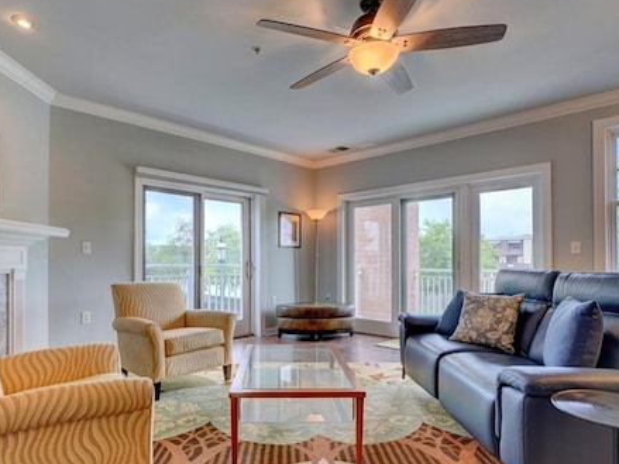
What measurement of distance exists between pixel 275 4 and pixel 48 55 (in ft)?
5.86

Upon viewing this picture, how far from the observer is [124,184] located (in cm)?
400

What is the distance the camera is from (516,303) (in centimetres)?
280

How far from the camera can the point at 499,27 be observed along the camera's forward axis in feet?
6.83

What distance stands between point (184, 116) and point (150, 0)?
1882 mm

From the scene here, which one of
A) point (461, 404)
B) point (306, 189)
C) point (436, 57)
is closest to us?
point (461, 404)

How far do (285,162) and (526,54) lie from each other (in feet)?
11.0

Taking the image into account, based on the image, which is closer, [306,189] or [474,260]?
[474,260]

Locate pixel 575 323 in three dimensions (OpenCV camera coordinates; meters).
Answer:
(1.32, 0.46, 2.01)

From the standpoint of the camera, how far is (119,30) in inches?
103

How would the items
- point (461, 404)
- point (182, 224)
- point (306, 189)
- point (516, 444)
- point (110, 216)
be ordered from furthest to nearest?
point (306, 189) → point (182, 224) → point (110, 216) → point (461, 404) → point (516, 444)

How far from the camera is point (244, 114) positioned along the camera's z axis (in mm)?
4161

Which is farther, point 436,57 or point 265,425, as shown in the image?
point 436,57

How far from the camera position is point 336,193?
594cm

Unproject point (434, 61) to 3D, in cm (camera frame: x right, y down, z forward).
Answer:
(93, -128, 313)

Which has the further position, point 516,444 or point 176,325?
point 176,325

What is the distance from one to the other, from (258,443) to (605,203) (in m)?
3.73

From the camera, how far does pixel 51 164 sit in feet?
11.5

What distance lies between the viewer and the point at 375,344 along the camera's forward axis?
479 cm

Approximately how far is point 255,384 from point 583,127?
3903 millimetres

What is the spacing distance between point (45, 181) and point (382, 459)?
3513mm

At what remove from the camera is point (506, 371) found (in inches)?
70.6

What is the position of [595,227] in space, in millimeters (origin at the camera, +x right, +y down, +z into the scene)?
(2645, -23, 3838)
